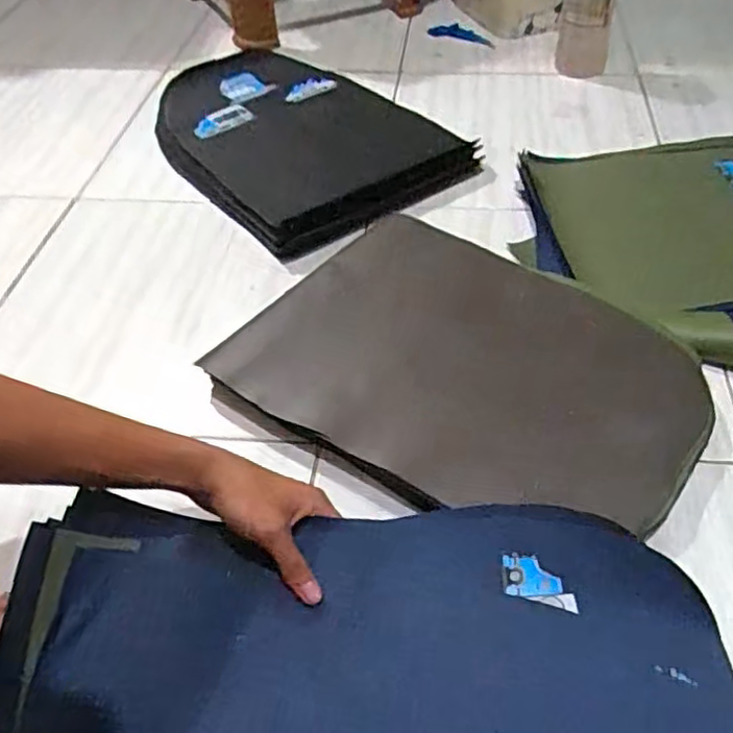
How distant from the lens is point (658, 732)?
41.2 cm

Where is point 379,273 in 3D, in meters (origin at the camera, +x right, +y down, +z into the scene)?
(0.017, -0.100, 0.756)

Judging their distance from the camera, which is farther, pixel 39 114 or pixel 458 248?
pixel 39 114

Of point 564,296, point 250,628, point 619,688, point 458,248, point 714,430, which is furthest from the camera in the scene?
point 458,248

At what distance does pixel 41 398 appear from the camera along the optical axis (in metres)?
0.456

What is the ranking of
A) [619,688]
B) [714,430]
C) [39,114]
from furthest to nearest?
1. [39,114]
2. [714,430]
3. [619,688]

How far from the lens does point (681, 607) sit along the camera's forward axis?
45.2cm

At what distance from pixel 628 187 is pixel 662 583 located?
1.965ft

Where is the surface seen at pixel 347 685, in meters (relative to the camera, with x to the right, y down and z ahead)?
(-0.013, 0.230, 0.467)

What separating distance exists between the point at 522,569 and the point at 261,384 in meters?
0.292

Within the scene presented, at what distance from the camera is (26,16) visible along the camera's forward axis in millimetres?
1571

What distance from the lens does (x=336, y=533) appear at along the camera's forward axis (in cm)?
51.9

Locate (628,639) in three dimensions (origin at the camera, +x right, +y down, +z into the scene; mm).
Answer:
(189, 197, 451)

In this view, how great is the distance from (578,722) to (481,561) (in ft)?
0.427

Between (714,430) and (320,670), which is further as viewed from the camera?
(714,430)

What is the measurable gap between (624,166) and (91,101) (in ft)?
2.603

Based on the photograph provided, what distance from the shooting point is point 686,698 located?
0.421 metres

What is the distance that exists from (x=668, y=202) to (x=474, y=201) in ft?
0.845

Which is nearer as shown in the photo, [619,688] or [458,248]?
[619,688]

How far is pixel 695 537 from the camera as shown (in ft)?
1.679

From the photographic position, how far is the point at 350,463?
603 mm

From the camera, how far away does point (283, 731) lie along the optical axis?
0.448 metres

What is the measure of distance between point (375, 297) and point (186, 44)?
37.73 inches
